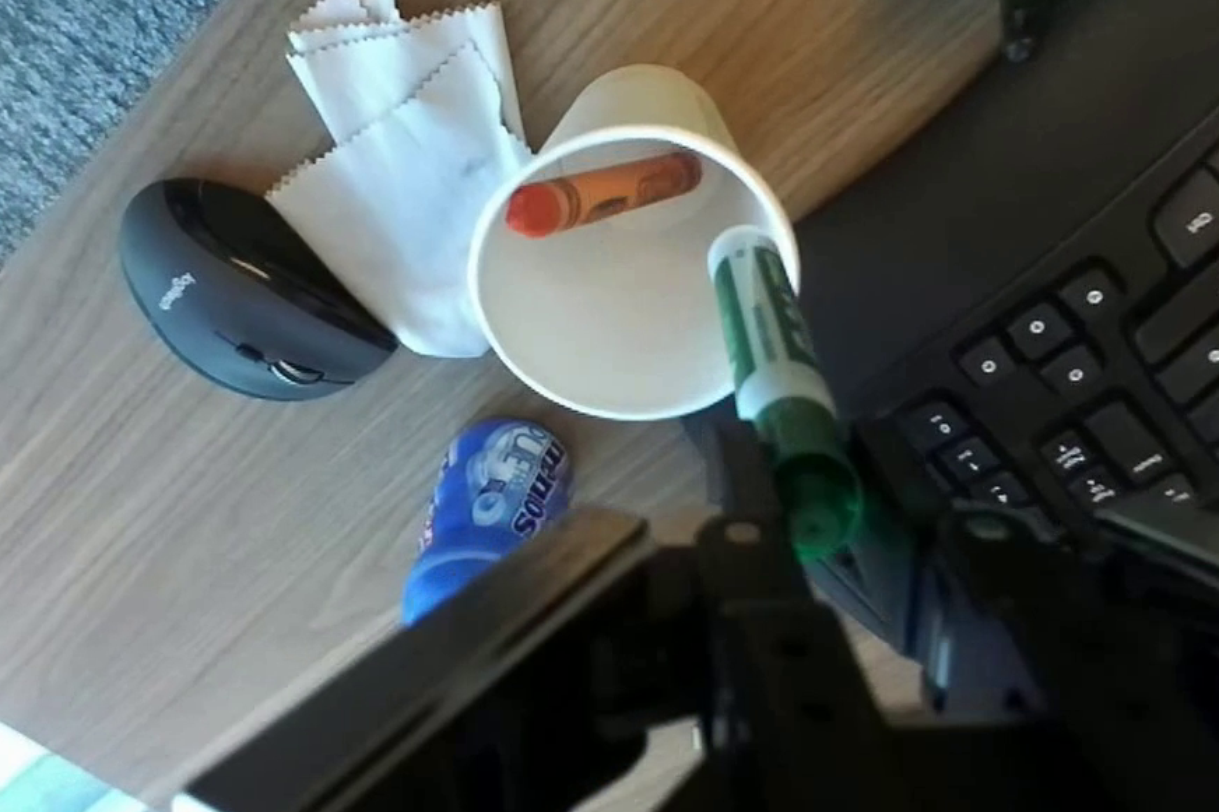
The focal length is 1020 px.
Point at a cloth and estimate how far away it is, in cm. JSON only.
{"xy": [407, 80], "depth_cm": 34.3}
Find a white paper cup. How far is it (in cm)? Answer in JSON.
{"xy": [594, 299], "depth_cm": 30.5}
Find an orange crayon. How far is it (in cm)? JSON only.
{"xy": [562, 201], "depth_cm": 26.8}
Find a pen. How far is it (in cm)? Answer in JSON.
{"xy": [1035, 3], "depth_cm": 22.4}
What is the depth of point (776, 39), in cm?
33.9
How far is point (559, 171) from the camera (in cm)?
28.9
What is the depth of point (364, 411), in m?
0.428
